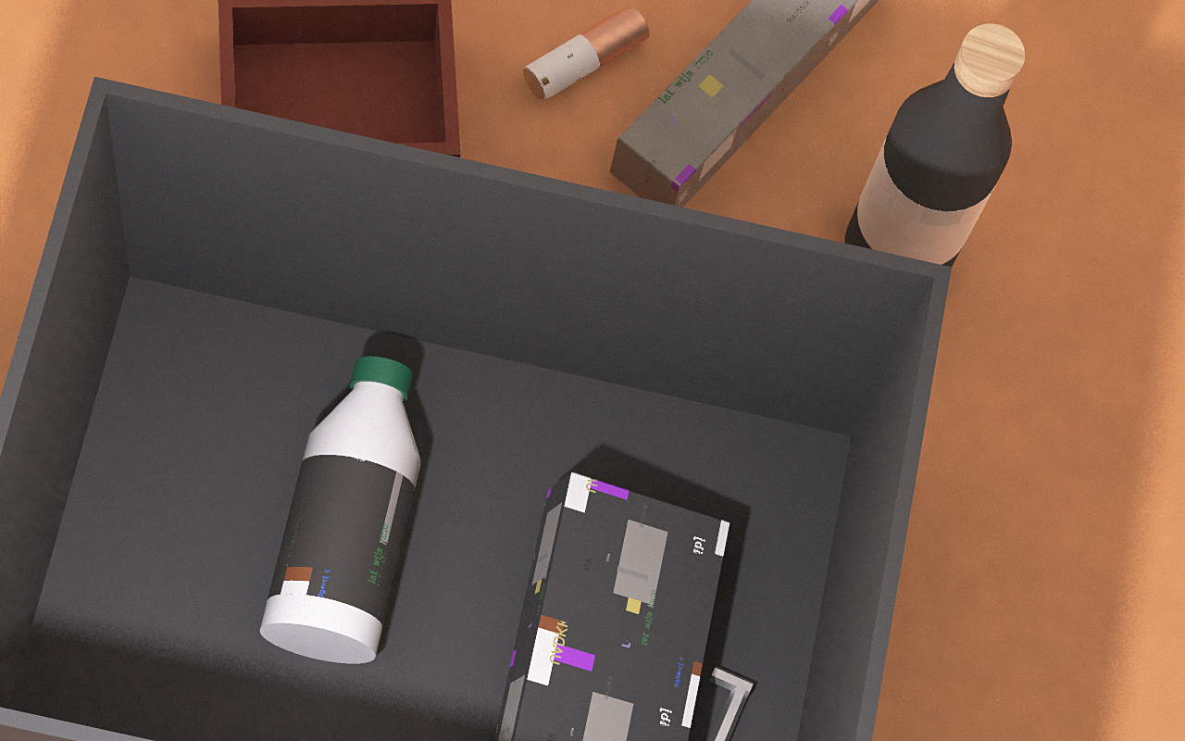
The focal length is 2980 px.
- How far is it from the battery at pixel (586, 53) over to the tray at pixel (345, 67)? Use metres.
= 0.13
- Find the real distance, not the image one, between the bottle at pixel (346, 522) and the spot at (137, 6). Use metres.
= 0.34
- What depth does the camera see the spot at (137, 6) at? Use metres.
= 1.61
